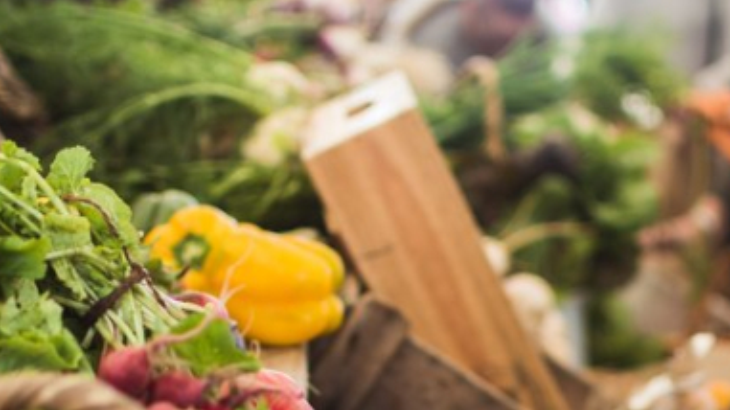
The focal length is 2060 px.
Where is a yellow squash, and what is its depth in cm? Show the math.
Pixel: (255, 274)
Endpoints: (156, 228), (343, 317)
Span in the image = sqrt((343 - 156)^2 + (317 - 228)^2) = 207 px
Real span ≈ 15.0 cm
Depth = focal length * real span / span in the image = 2060 * 15.0 / 207 = 149.3 cm
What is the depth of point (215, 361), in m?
1.053
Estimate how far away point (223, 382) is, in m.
1.030
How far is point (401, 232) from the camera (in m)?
1.703
